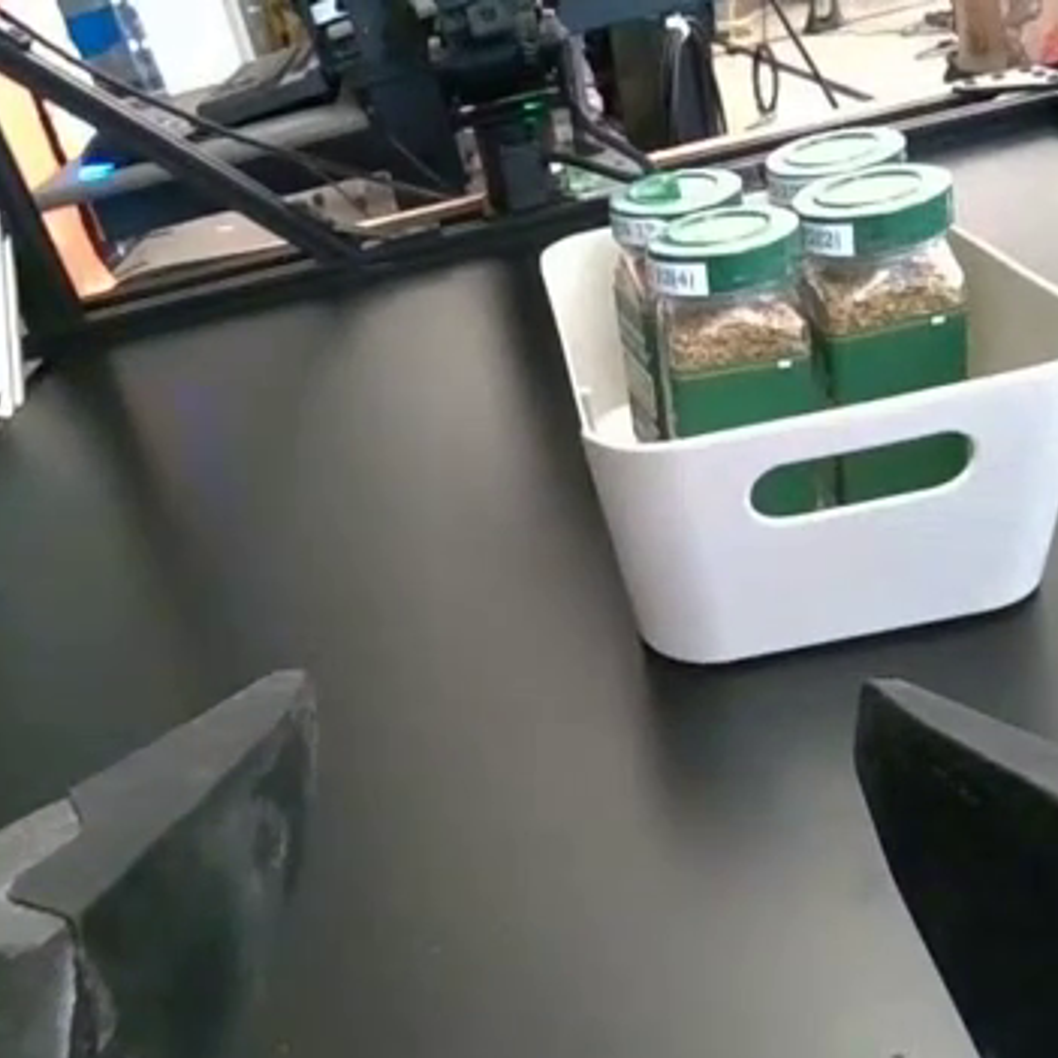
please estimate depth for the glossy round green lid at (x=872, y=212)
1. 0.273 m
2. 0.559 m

1. 0.273 m

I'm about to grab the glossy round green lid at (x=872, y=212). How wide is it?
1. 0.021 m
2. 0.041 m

2. 0.041 m

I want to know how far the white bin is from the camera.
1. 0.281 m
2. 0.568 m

1. 0.281 m

